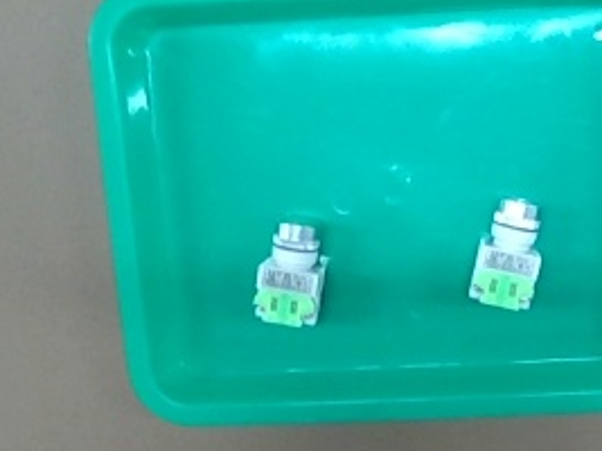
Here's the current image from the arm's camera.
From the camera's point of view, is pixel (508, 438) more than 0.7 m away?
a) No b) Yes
a)
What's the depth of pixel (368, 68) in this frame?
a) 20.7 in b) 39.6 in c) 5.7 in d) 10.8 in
a)
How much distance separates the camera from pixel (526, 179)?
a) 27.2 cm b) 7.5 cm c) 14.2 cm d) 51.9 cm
d)
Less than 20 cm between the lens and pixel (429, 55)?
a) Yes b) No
b)
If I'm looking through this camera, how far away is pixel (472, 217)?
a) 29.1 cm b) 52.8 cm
b)
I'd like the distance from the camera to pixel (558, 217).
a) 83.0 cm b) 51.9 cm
b)
